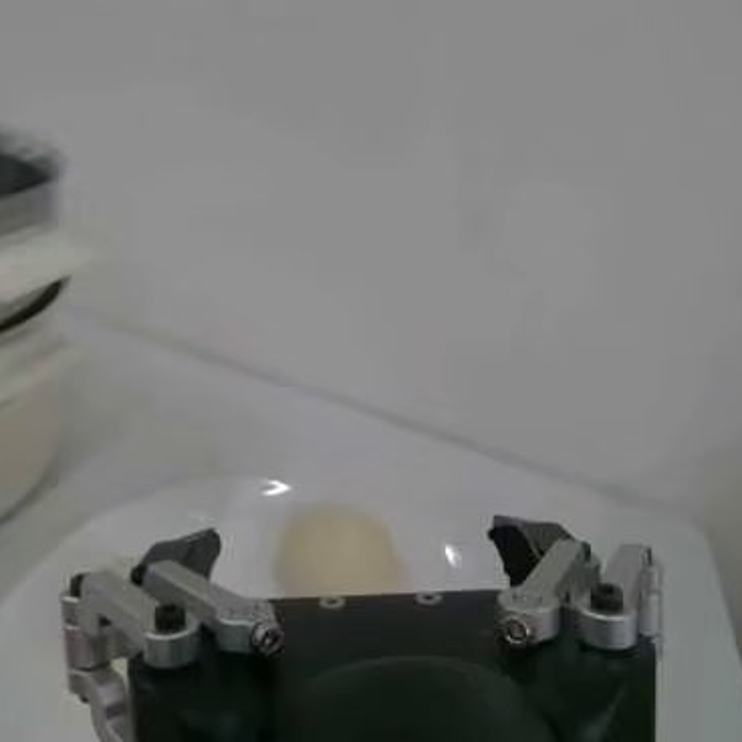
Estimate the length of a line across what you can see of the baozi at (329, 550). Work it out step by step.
Actual span ≈ 7.8 cm
Opposite edges: (277, 550), (394, 550)
Span in pixels = 394 - 277 = 117 px
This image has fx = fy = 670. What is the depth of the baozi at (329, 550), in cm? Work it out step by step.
Depth = focal length * actual span / span in pixels = 670 * 7.8 / 117 = 44.7 cm
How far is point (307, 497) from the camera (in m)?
0.508
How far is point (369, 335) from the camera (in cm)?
61.5
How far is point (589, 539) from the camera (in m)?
0.540
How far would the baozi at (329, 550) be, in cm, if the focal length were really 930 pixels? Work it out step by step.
Depth = focal length * actual span / span in pixels = 930 * 7.8 / 117 = 62.0 cm
